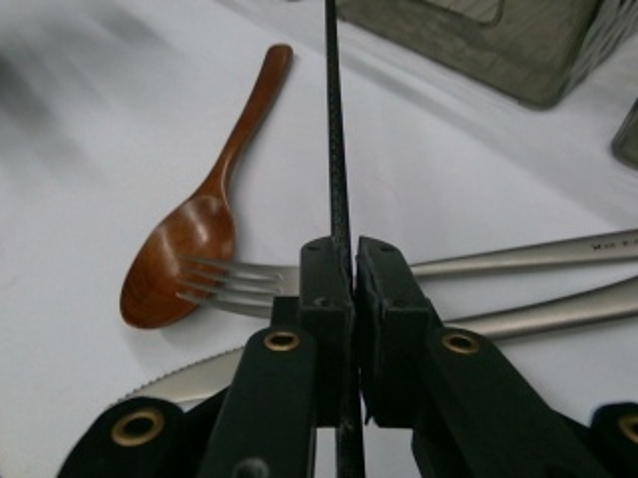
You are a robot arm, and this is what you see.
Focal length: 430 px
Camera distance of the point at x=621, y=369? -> 14.4 centimeters
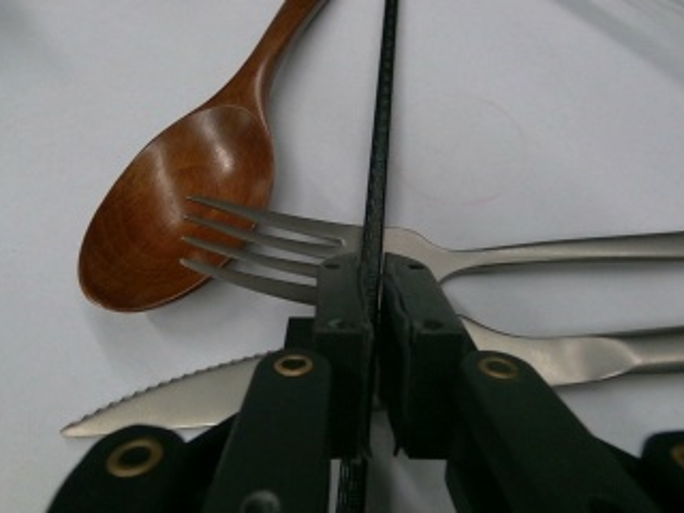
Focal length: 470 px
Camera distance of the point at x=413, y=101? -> 14.4 centimeters
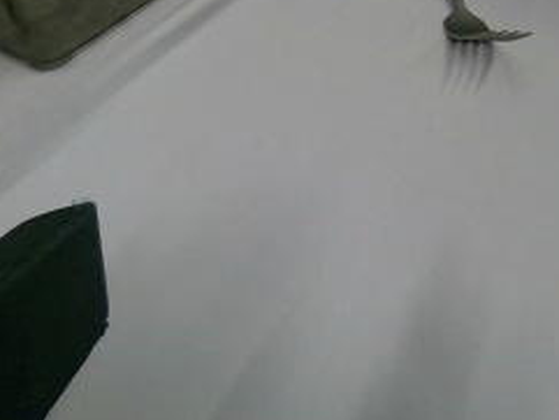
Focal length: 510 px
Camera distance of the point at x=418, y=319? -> 15.3 centimeters
